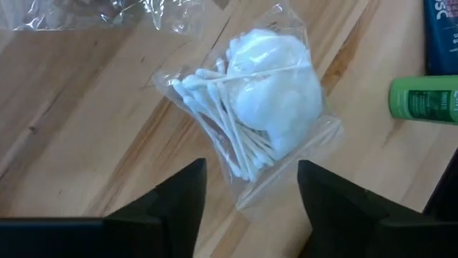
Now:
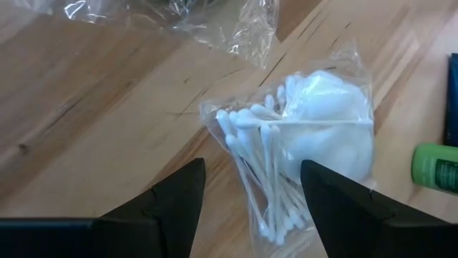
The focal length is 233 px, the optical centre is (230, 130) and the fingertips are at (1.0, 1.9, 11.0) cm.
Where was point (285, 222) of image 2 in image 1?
[254, 162]
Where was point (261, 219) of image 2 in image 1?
[231, 162]
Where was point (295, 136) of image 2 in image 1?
[240, 88]
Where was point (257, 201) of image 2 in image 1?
[223, 148]
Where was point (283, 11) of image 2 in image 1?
out of view
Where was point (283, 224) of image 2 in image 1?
[252, 164]
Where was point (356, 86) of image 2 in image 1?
[291, 36]
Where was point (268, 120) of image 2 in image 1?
[214, 78]
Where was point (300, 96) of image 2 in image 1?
[238, 54]
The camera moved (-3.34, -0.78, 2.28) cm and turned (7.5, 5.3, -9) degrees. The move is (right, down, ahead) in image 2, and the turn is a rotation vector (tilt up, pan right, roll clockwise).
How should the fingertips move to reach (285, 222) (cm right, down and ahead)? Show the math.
Match in image 1: (254, 162)
Lens distortion: small
Corrected for the turn = (254, 162) rotated by (-7.5, -5.3, 9) degrees = (225, 195)
Parallax in x = 225 - 285 = -60 px
Pixels from centre = 225 - 230 = -5 px
Depth = (focal length * move right - pixels from centre * move ahead) / parallax = (233 * (-3.34) - (-5) * 2.28) / (-60) = (-778.22 - (-11.4)) / (-60) = -766.82 / (-60) = 12.8 cm
Right of the camera = (x - centre x) * depth / focal length = (285 - 230) * 12.8 / 233 = 3.0 cm
Down from the camera = (y - centre y) * depth / focal length = (222 - 130) * 12.8 / 233 = 5.1 cm
Offset = (right, down, depth) - fingertips = (3.0, 5.1, 12.8) - (1.0, 1.9, 11.0) = (2.0, 3.2, 1.8) cm
Would closing now pinch that exact spot? no
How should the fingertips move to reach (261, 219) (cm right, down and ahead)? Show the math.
Match in image 1: (231, 162)
Lens distortion: small
Corrected for the turn = (231, 162) rotated by (-7.5, -5.3, 9) degrees = (202, 192)
Parallax in x = 202 - 261 = -59 px
Pixels from centre = 202 - 230 = -28 px
Depth = (focal length * move right - pixels from centre * move ahead) / parallax = (233 * (-3.34) - (-28) * 2.28) / (-59) = (-778.22 - (-63.84)) / (-59) = -714.38 / (-59) = 12.1 cm
Right of the camera = (x - centre x) * depth / focal length = (261 - 230) * 12.1 / 233 = 1.6 cm
Down from the camera = (y - centre y) * depth / focal length = (219 - 130) * 12.1 / 233 = 4.6 cm
Offset = (right, down, depth) - fingertips = (1.6, 4.6, 12.1) - (1.0, 1.9, 11.0) = (0.6, 2.7, 1.1) cm
Would closing now pinch that exact spot? no
